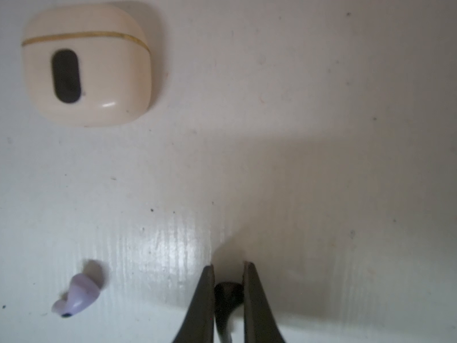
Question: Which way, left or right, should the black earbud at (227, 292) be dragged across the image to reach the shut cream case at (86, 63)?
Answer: Left

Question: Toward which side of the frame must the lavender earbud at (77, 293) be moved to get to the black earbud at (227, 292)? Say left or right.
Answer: Right

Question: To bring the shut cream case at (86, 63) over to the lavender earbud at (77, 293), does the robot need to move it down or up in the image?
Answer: Down

